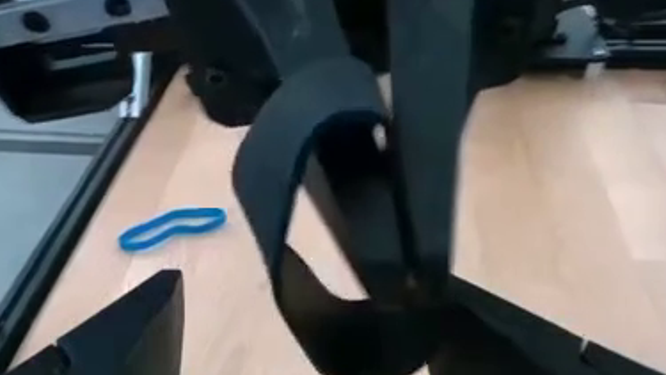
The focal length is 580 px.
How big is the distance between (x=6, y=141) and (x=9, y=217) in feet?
1.472

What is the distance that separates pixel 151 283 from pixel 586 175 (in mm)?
432

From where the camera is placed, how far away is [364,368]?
0.091 m

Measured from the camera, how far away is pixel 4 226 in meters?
1.604

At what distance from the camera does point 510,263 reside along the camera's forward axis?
39.4 cm

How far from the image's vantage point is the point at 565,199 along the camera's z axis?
0.442m

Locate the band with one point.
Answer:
(359, 347)

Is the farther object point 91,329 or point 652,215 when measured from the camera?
point 652,215

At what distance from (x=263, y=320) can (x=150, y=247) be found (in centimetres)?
10.8

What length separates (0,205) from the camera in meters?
1.683

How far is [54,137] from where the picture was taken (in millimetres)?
1963

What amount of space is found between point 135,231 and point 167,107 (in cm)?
17.6

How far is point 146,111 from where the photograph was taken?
1.785 feet

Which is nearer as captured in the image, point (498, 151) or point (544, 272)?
point (544, 272)

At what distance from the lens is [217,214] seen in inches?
16.79

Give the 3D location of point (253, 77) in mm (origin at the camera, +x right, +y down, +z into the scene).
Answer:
(-18, -24, 126)

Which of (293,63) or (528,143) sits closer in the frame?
(293,63)

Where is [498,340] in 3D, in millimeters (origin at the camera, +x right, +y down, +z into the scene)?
(22, 21, 81)
